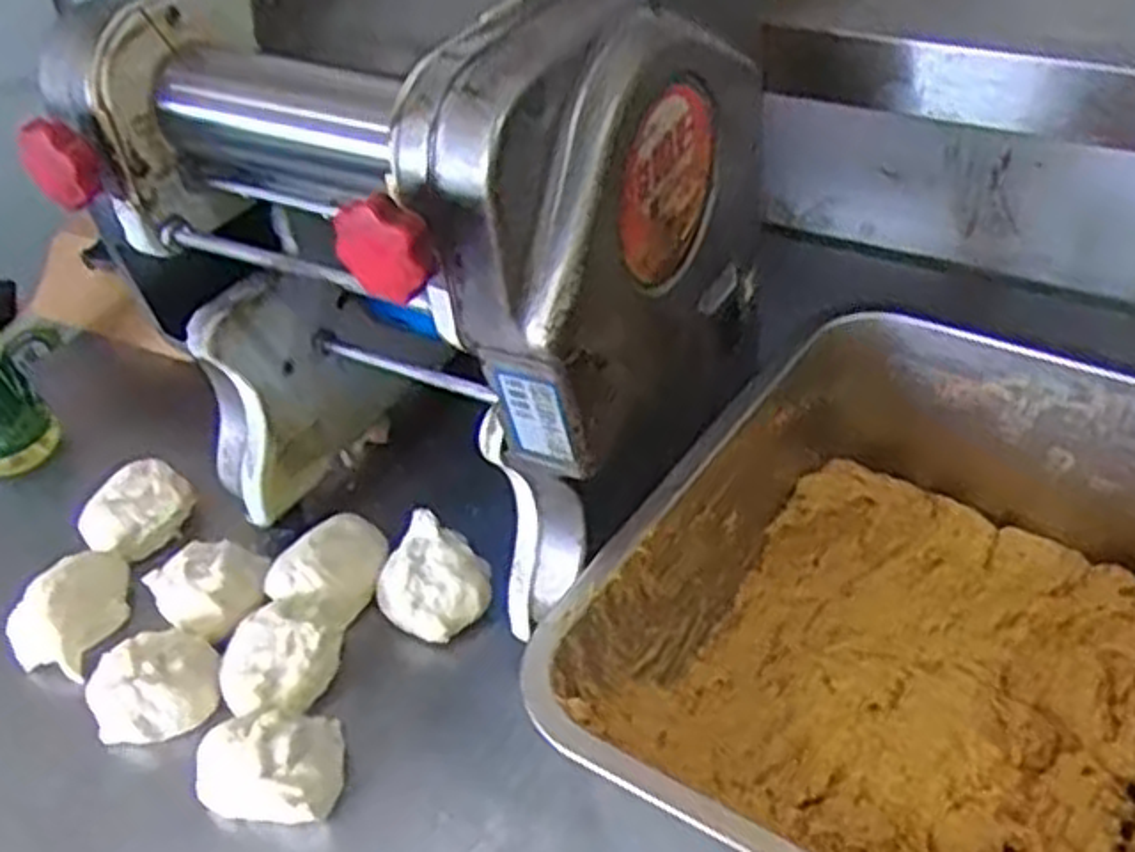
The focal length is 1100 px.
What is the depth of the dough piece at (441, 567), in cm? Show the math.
Endpoints: (461, 534), (408, 634)
Physical size ≈ 7.1 cm
Size in the image = √((461 - 408)² + (634 - 534)²) = 113 px
Depth = focal length · physical size / size in the image = 1100 · 7.1 / 113 = 69.1 cm
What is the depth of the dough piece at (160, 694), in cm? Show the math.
Endpoints: (84, 688), (218, 688)
Physical size ≈ 8.0 cm
Size in the image = 218 - 84 = 134 px
Depth = focal length · physical size / size in the image = 1100 · 8.0 / 134 = 65.7 cm
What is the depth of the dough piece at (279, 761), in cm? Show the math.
Endpoints: (196, 767), (345, 767)
Physical size ≈ 8.2 cm
Size in the image = 345 - 196 = 149 px
Depth = focal length · physical size / size in the image = 1100 · 8.2 / 149 = 60.5 cm
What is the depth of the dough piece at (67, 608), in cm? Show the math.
Endpoints: (113, 553), (28, 672)
Physical size ≈ 9.4 cm
Size in the image = √((113 - 28)² + (672 - 553)²) = 146 px
Depth = focal length · physical size / size in the image = 1100 · 9.4 / 146 = 70.8 cm
